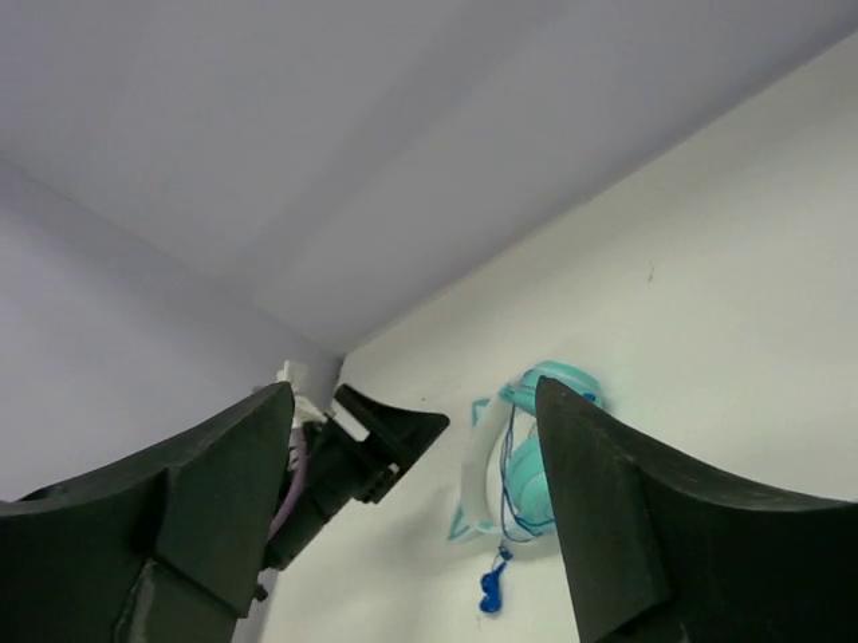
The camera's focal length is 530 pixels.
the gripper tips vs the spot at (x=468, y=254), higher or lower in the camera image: Lower.
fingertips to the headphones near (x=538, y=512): 0.329 m.
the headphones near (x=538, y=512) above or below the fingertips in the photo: Below.
